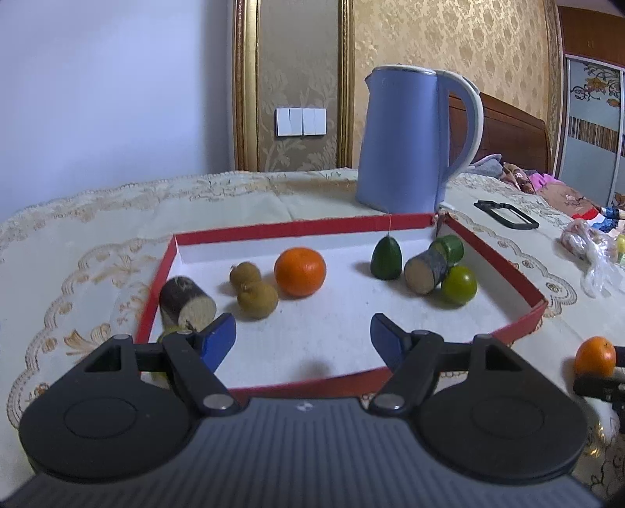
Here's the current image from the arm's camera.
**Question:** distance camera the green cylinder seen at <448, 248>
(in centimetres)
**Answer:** 28 cm.

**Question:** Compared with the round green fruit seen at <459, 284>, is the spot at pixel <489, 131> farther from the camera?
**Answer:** Yep.

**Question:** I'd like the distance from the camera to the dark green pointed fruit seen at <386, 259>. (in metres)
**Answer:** 0.27 m.

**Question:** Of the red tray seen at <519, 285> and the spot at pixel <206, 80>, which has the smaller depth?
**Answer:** The red tray seen at <519, 285>.

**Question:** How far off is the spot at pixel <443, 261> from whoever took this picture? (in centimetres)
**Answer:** 25 cm.

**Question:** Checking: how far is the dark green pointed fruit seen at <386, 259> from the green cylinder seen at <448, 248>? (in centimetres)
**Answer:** 7 cm.

